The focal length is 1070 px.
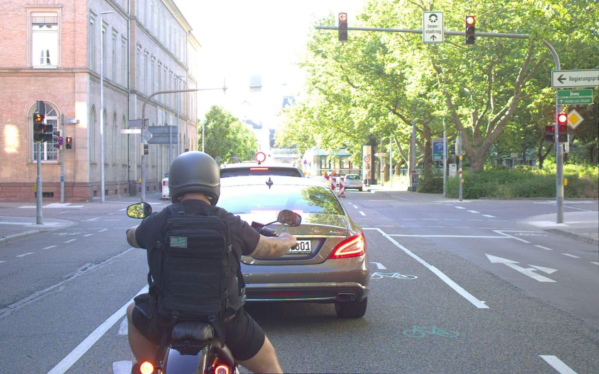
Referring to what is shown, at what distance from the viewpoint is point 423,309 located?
38.3 feet

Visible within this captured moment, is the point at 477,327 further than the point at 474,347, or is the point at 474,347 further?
the point at 477,327

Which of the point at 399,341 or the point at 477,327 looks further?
the point at 477,327

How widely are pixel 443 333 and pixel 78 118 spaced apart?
40.0m

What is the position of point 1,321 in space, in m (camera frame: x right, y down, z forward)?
(-3.05, 1.41, 11.01)

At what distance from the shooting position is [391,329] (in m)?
10.2

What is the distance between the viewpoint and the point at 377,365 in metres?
8.31

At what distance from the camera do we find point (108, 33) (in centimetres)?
5131

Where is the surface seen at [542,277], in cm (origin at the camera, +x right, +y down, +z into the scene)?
(354, 136, 1548)

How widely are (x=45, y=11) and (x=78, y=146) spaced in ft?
20.5

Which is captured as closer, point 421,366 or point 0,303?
point 421,366

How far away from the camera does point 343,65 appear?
77859 mm

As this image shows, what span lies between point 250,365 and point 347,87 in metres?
73.1

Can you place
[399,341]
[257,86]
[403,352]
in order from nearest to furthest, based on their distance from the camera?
1. [403,352]
2. [399,341]
3. [257,86]

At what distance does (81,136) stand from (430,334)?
3997cm

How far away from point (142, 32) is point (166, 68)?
9.88 meters

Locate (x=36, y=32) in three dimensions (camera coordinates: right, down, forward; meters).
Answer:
(-11.78, -6.78, 48.28)

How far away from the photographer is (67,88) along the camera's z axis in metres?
48.4

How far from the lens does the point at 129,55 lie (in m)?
57.4

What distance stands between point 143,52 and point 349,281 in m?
52.5

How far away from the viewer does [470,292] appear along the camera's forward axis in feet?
43.4

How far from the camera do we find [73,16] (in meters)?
48.3

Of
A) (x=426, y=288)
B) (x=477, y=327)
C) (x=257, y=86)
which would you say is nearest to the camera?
(x=477, y=327)
